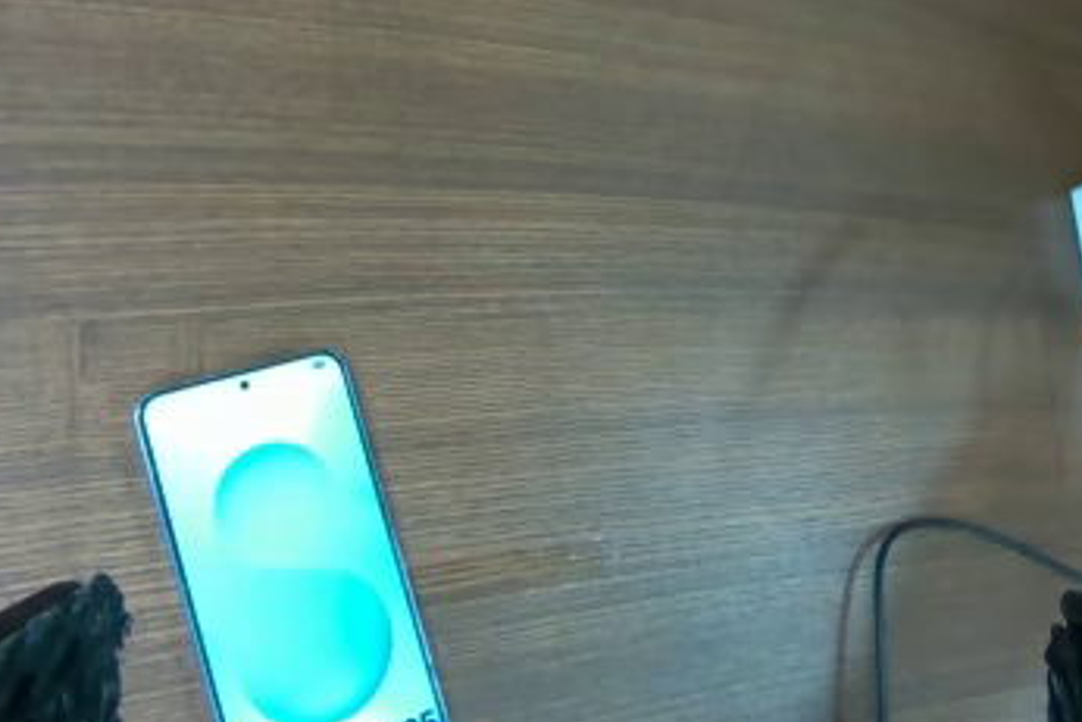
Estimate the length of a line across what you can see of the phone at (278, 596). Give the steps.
Physical span ~ 6.9 cm
Edge pixels: (189, 621), (400, 564)
Span in the image = sqrt((400 - 189)**2 + (621 - 564)**2) = 219 px
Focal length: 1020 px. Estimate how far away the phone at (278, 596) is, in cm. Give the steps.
Distance from the camera = focal length * physical span / span in the image = 1020 * 6.9 / 219 = 32.1 cm
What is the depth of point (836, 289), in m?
0.491
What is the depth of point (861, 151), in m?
0.521
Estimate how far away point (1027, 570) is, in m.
0.513
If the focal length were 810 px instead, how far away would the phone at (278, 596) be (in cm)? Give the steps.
Distance from the camera = focal length * physical span / span in the image = 810 * 6.9 / 219 = 25.5 cm
